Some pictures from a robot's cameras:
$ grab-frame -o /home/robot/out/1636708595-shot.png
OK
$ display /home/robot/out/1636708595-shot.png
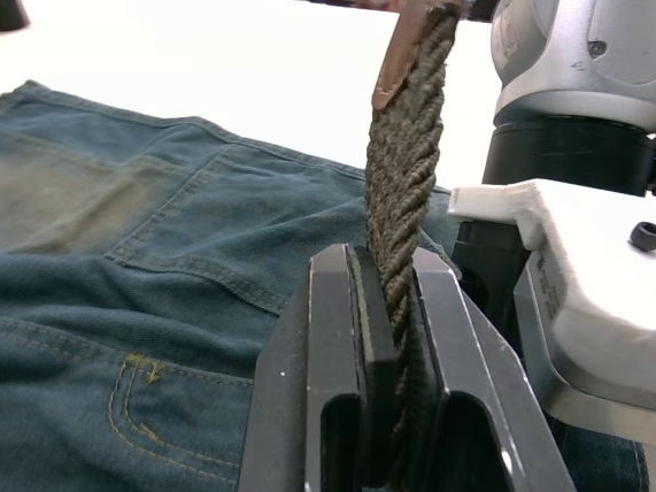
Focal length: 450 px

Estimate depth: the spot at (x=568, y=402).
8.5 centimeters
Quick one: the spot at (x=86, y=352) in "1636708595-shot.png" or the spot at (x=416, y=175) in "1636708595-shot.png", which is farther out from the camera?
the spot at (x=86, y=352) in "1636708595-shot.png"
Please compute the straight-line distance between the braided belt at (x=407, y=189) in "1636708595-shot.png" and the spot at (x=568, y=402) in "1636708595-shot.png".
5.3 centimeters
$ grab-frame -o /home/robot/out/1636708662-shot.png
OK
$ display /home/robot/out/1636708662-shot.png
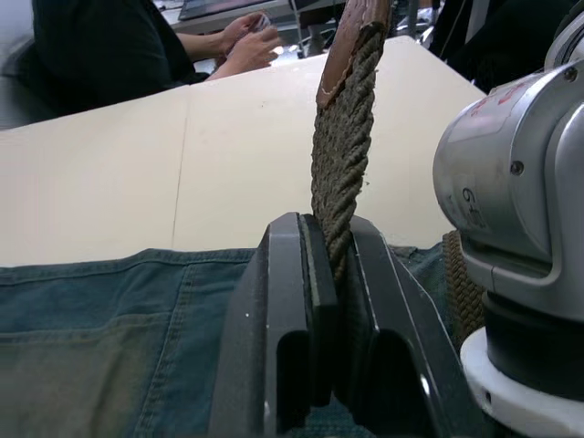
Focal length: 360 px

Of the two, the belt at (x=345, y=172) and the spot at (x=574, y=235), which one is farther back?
the spot at (x=574, y=235)
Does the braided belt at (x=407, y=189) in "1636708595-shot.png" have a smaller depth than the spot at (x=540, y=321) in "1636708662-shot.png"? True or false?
true
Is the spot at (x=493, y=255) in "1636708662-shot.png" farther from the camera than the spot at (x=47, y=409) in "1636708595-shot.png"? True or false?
false
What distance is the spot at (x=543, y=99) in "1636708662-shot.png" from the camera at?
11.0 centimeters
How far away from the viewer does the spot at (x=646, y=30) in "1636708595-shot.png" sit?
12.5 centimeters
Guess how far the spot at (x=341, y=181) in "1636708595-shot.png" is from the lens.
36.8 centimeters
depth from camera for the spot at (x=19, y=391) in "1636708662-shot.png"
27.9 centimeters
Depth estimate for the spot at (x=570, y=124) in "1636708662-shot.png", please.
10.7 centimeters
